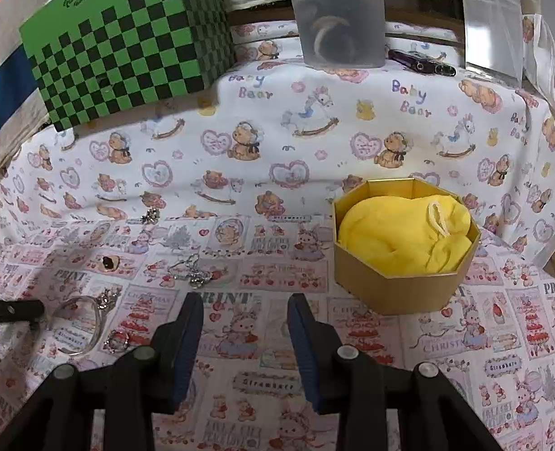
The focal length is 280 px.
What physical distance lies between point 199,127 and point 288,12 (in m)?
0.178

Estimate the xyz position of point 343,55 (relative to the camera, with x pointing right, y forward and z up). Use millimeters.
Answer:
(57, 191, 137)

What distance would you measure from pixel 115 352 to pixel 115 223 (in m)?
0.184

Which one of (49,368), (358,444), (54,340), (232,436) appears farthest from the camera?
(54,340)

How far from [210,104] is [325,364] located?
20.6 centimetres

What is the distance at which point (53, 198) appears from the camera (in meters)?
0.290

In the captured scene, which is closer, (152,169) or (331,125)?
(331,125)

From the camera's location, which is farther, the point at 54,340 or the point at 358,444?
the point at 54,340

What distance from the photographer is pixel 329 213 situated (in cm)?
27.1

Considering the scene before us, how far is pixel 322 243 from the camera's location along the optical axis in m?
0.247

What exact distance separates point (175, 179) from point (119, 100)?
9.7 centimetres

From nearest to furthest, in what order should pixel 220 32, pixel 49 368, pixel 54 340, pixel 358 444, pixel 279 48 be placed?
pixel 358 444 → pixel 49 368 → pixel 54 340 → pixel 220 32 → pixel 279 48

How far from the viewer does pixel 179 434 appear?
4.85 inches

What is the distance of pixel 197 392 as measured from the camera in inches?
5.79

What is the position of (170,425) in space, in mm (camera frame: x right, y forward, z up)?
(-62, 128, -123)

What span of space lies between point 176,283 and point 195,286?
0.019m

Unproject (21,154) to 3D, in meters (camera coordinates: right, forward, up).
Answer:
(-0.339, 0.242, 0.099)

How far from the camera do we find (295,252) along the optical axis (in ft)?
0.783

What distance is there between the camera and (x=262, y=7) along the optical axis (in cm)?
24.2

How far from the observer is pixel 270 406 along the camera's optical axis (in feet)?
0.455

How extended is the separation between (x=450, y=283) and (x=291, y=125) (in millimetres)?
169

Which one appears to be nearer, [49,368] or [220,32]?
[49,368]

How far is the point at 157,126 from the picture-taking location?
22.2 centimetres
